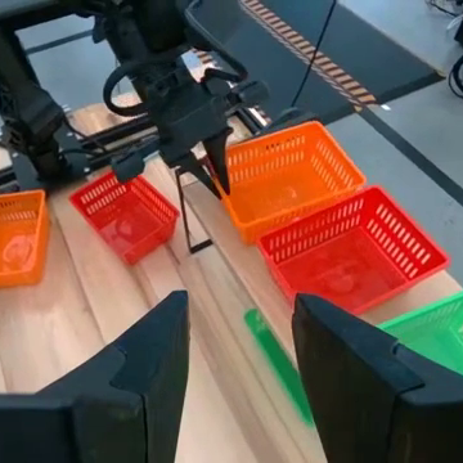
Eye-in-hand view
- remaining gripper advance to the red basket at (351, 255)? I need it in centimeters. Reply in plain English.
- The gripper's remaining advance to be level with the red basket at (351, 255) is 35.1 cm.
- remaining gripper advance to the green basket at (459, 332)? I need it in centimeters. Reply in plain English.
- The gripper's remaining advance to be level with the green basket at (459, 332) is 26.1 cm.
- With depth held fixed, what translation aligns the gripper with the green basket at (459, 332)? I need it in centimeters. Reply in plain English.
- Aligning the claw with the green basket at (459, 332) in the end effector's frame takes 24.7 cm to the right and 18.5 cm down.
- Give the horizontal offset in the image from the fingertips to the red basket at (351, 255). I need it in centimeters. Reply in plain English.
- The lateral move that lines the hand up with the red basket at (351, 255) is 16.0 cm to the right.
